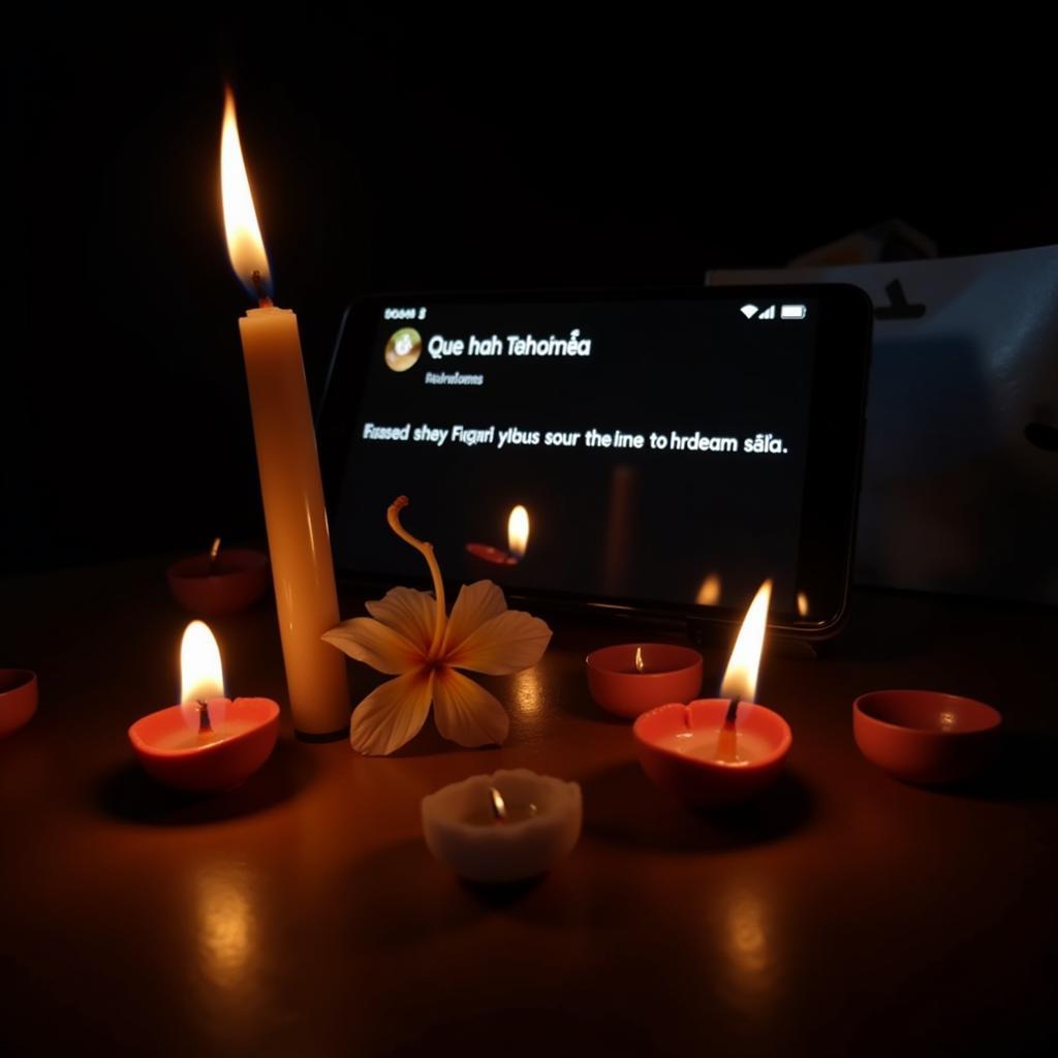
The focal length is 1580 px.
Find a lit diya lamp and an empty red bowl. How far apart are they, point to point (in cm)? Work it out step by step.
Lit diya lamp: at (719, 732), depth: about 40.1 cm
Empty red bowl: at (926, 735), depth: about 38.4 cm
Gap in the image plane: about 4.8 cm
Depth gap = 40.1 - 38.4 = 1.7 cm
Straight-line distance = sqrt(gap in the image plane^2 + depth gap^2) = sqrt(4.8^2 + 1.7^2) = 5.1 cm
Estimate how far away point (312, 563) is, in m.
0.423
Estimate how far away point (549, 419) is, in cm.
54.5
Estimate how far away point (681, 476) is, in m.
0.518
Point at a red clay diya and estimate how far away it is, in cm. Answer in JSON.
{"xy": [206, 727], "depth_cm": 41.0}
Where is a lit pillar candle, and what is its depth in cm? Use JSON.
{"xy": [283, 468], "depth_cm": 41.7}
